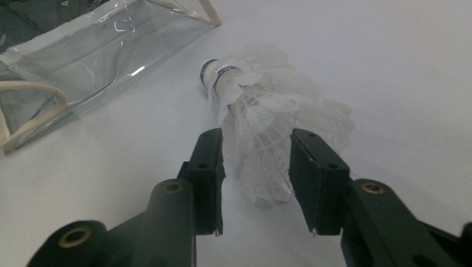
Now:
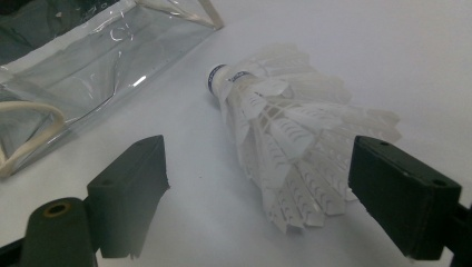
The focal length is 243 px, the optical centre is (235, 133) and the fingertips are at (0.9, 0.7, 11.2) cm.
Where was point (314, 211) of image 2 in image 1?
[282, 189]
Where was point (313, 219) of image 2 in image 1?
[281, 195]
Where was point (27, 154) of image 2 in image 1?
[31, 131]
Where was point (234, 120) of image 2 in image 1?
[219, 108]
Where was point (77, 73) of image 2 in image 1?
[81, 60]
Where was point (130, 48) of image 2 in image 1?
[132, 39]
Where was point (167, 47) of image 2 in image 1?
[166, 40]
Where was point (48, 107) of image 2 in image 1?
[53, 89]
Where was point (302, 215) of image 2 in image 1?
[271, 191]
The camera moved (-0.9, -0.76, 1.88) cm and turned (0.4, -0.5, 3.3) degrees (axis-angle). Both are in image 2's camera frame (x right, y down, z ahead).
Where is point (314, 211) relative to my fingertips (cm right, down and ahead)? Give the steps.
Same point in image 1: (282, 189)
Lens distortion: small
Without the rotation = (282, 189) rotated by (-0.4, 0.5, -3.3) degrees = (287, 188)
Parallax in x = 287 - 314 = -27 px
Pixels from centre = 287 - 235 = 52 px
Depth = (focal length × move right - pixels from centre × move ahead) / parallax = (243 × (-0.9) - 52 × 1.88) / (-27) = (-218.7 - 97.76) / (-27) = -316.46 / (-27) = 11.7 cm
Right of the camera = (x - centre x) × depth / focal length = (314 - 235) × 11.7 / 243 = 3.8 cm
Down from the camera = (y - centre y) × depth / focal length = (211 - 133) × 11.7 / 243 = 3.8 cm
From the fingertips = (right, down, depth) - fingertips = (3.8, 3.8, 11.7) - (0.9, 0.7, 11.2) = (2.9, 3.1, 0.5) cm
Between the fingers? no
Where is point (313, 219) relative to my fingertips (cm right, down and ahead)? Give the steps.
Same point in image 1: (281, 195)
Lens distortion: small
Without the rotation = (281, 195) rotated by (-0.4, 0.5, -3.3) degrees = (287, 194)
Parallax in x = 287 - 313 = -26 px
Pixels from centre = 287 - 235 = 52 px
Depth = (focal length × move right - pixels from centre × move ahead) / parallax = (243 × (-0.9) - 52 × 1.88) / (-26) = (-218.7 - 97.76) / (-26) = -316.46 / (-26) = 12.2 cm
Right of the camera = (x - centre x) × depth / focal length = (313 - 235) × 12.2 / 243 = 3.9 cm
Down from the camera = (y - centre y) × depth / focal length = (219 - 133) × 12.2 / 243 = 4.3 cm
From the fingertips = (right, down, depth) - fingertips = (3.9, 4.3, 12.2) - (0.9, 0.7, 11.2) = (3.0, 3.6, 1.0) cm
Between the fingers? no
